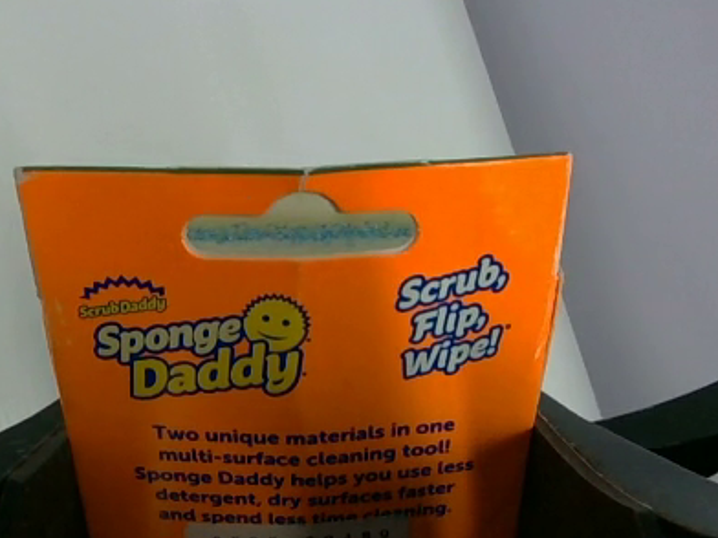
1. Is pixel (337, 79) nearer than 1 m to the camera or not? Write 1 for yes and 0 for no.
1
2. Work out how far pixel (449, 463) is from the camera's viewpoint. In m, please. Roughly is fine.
roughly 0.10 m
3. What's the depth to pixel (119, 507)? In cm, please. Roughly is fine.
roughly 10 cm
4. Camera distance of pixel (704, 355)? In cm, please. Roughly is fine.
roughly 65 cm
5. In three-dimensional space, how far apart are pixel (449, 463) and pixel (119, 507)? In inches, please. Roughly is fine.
roughly 2 in
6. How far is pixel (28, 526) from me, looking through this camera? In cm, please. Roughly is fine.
roughly 8 cm
